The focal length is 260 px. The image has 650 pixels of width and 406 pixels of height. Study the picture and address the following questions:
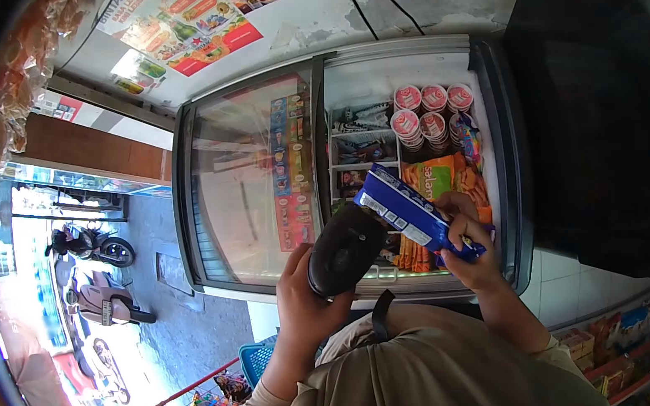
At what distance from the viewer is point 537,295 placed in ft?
3.27

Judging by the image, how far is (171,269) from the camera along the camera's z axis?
2.26 metres

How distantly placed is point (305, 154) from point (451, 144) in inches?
18.13

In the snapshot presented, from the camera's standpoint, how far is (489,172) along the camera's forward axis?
52.0cm

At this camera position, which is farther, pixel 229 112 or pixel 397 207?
pixel 229 112

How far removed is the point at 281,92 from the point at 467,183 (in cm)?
60.5

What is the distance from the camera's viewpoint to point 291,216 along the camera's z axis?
0.62m

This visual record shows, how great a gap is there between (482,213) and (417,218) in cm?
41.3

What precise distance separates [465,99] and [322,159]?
42.0 centimetres

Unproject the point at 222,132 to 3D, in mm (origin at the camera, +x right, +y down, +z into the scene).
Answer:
(-391, -261, 888)

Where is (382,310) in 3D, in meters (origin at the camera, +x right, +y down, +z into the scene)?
(0.095, 0.187, 0.408)

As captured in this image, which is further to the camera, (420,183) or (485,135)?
(420,183)

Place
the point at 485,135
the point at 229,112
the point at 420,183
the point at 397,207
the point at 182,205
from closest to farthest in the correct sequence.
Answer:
the point at 397,207, the point at 485,135, the point at 420,183, the point at 182,205, the point at 229,112

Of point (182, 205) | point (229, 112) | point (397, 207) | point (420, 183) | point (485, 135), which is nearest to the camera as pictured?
point (397, 207)

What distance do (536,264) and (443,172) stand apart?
1.03 metres

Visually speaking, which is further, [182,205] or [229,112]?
[229,112]

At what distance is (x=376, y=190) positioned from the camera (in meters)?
0.29

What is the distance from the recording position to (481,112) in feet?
1.72

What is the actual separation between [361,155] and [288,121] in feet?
0.95

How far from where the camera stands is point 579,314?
2.795 feet

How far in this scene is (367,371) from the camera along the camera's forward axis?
22.9 cm

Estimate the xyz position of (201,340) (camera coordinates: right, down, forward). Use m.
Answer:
(-1.265, 1.323, 2.045)

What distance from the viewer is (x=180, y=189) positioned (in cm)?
75.6
